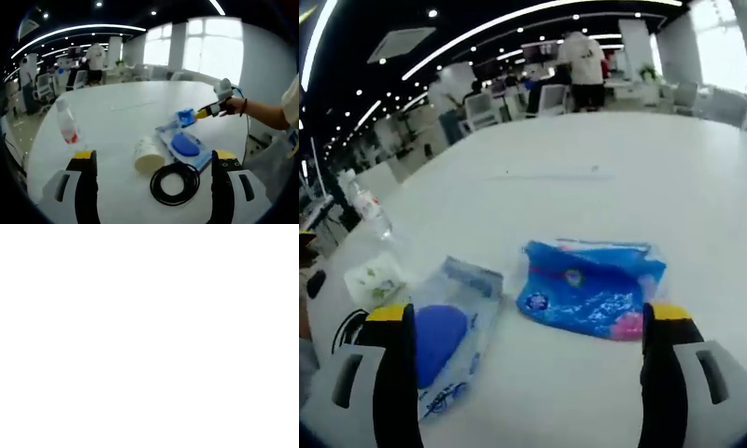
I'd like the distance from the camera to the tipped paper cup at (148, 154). 19.2cm.
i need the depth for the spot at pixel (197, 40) 205.2cm.
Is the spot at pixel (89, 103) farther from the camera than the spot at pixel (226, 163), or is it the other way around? The spot at pixel (89, 103).
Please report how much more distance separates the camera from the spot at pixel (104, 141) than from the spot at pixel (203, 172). 7.8cm.
